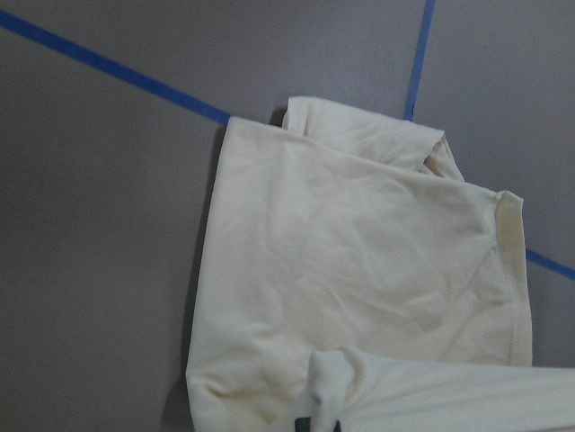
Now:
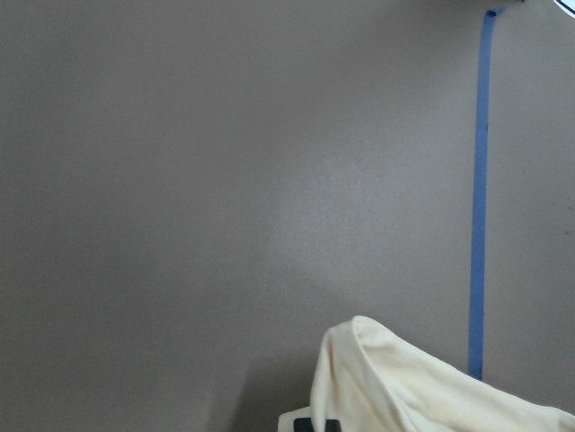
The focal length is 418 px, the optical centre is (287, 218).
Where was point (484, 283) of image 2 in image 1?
[424, 65]
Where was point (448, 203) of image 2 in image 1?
[407, 14]
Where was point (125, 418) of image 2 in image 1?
[218, 79]
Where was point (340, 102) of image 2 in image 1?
out of view
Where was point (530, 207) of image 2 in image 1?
[463, 29]
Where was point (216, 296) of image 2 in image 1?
[264, 32]
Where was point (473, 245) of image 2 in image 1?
[420, 42]
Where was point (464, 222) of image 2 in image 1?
[416, 27]
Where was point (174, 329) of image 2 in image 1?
[242, 43]
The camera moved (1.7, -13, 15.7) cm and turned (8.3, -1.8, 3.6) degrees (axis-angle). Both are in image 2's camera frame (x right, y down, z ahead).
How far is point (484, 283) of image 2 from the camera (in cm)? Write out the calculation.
In image 1: (424, 65)
Lens distortion: small
Corrected for the turn = (424, 65) rotated by (-8.3, 1.8, -3.6) degrees = (425, 121)
Disparity in y = 121 - 283 = -162 px
Pixels from centre = 121 - 218 = -97 px
Depth = (focal length * move down - pixels from centre * move ahead) / disparity = (418 * (-13) - (-97) * 15.7) / (-162) = (-5434 - (-1522.9)) / (-162) = -3911.1 / (-162) = 24.1 cm
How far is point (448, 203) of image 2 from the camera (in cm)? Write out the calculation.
In image 1: (407, 14)
Lens distortion: small
Corrected for the turn = (407, 14) rotated by (-8.3, 1.8, -3.6) degrees = (403, 76)
Disparity in y = 76 - 203 = -127 px
Pixels from centre = 76 - 218 = -142 px
Depth = (focal length * move down - pixels from centre * move ahead) / disparity = (418 * (-13) - (-142) * 15.7) / (-127) = (-5434 - (-2229.4)) / (-127) = -3204.6 / (-127) = 25.2 cm
